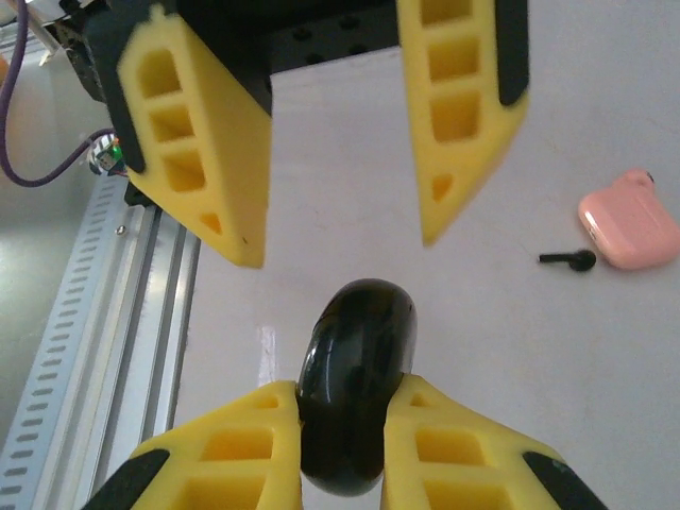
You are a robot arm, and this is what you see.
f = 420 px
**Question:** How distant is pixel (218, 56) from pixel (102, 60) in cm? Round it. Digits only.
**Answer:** 3

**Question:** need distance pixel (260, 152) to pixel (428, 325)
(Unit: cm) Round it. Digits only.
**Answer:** 18

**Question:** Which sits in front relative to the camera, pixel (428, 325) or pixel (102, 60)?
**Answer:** pixel (102, 60)

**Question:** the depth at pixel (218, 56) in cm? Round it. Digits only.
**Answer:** 11

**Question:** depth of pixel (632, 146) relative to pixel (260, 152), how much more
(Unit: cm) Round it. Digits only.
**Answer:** 18

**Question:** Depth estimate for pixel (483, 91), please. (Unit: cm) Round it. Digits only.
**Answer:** 9

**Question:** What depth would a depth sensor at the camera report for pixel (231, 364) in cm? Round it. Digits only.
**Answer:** 29

